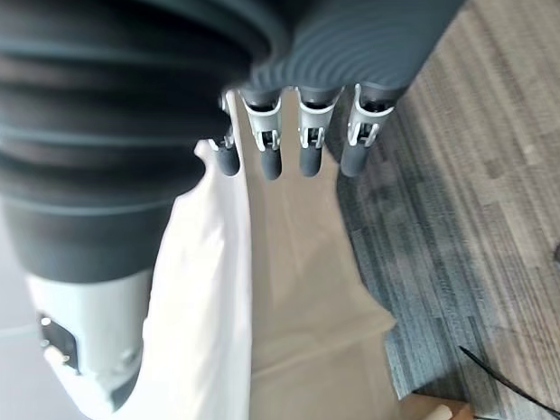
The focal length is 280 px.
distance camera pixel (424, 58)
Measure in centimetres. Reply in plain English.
The z-distance from the camera to pixel (424, 58) is 9.3 centimetres.
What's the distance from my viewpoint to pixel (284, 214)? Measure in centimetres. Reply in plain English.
The depth of pixel (284, 214) is 45.0 centimetres.
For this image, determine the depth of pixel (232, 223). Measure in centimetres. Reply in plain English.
The z-distance from the camera to pixel (232, 223) is 36.2 centimetres.
